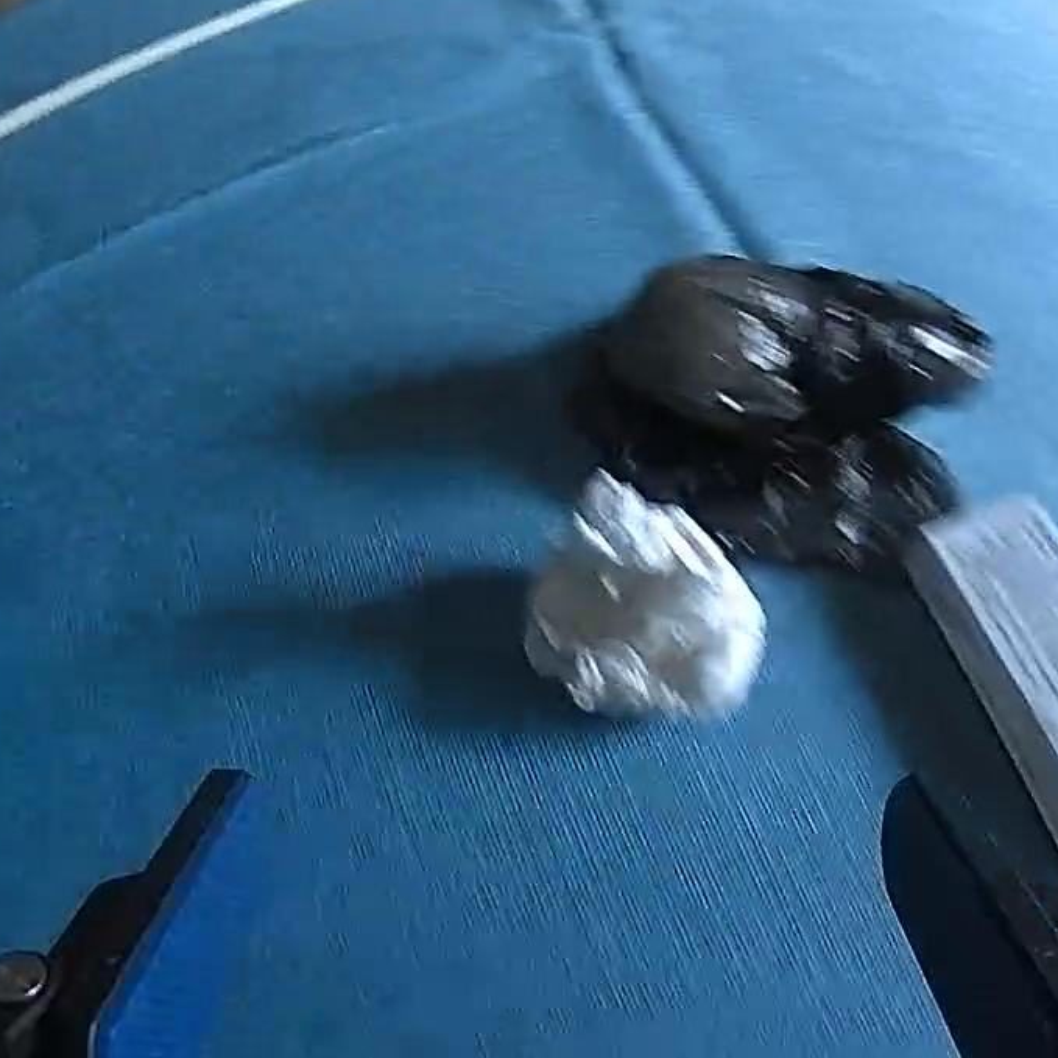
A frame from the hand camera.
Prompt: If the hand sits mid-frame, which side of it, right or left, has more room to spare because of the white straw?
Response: Right

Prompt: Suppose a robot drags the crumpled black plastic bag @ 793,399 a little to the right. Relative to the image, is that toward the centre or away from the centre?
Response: Away from the centre

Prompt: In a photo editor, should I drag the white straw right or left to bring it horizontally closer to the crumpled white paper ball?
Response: Right

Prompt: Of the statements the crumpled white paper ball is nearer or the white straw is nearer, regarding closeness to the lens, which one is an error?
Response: The white straw is nearer

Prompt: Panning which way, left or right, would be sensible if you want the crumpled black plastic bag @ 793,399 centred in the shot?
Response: Right

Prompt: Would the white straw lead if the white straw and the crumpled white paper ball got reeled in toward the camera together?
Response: No

